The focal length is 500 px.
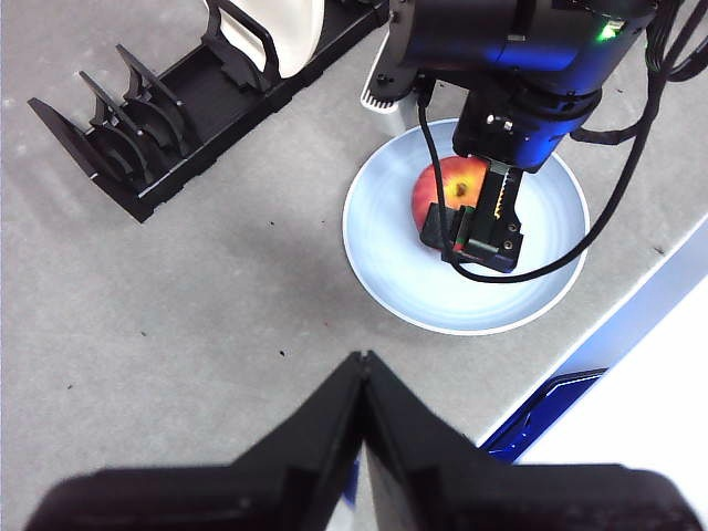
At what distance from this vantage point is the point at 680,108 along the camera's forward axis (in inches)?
17.88

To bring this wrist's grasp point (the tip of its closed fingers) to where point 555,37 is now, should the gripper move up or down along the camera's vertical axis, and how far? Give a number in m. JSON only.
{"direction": "up", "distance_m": 0.133}

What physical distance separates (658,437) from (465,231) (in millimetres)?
201

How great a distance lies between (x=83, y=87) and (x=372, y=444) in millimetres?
585

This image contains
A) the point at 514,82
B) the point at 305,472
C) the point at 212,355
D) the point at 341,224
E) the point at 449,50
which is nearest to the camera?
the point at 305,472

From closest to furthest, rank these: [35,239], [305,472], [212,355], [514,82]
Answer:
[305,472], [514,82], [212,355], [35,239]

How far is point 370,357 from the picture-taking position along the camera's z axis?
12.5cm

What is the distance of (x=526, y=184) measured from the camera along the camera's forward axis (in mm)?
438

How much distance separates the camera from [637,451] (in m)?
0.356

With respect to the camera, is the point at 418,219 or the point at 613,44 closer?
the point at 613,44

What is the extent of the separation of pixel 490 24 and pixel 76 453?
0.423 meters

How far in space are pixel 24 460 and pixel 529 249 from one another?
44.5 cm

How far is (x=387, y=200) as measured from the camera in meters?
0.449

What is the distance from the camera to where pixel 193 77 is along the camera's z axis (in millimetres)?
529

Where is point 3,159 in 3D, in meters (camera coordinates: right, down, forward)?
(-0.373, -0.111, 0.525)

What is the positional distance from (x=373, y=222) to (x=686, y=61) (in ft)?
0.813

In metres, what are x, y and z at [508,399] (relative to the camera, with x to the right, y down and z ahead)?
(0.111, 0.101, 0.382)

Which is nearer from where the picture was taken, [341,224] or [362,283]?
[362,283]

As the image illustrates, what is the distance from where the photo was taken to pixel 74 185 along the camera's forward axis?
19.75 inches

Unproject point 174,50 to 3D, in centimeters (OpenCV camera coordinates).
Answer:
(-20.7, -23.8, 55.5)

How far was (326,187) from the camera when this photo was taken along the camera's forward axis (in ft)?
1.538

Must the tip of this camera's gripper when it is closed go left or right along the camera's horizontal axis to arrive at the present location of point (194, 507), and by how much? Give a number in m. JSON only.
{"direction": "left", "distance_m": 0.018}

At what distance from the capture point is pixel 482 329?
0.391 metres

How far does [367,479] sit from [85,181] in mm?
391

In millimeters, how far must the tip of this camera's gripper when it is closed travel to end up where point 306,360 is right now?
295

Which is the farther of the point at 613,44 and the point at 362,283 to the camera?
the point at 362,283

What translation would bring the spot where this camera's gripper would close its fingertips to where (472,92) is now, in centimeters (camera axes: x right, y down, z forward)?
(6.3, -13.1, 16.9)
